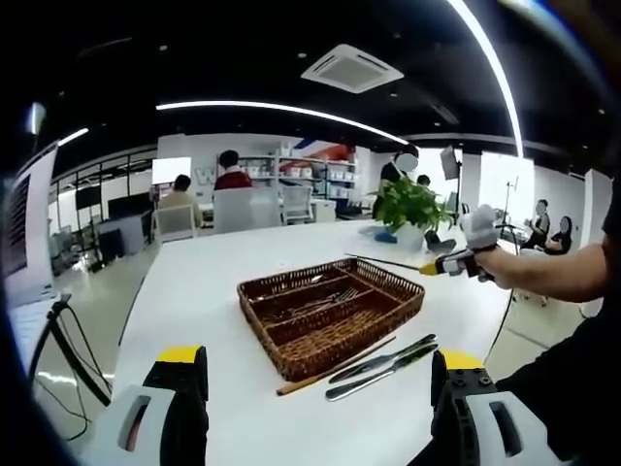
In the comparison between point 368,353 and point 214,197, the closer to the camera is point 368,353.
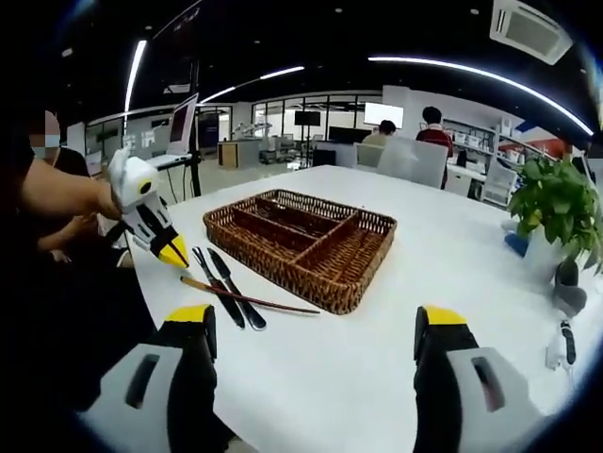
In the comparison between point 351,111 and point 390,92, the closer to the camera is point 390,92.
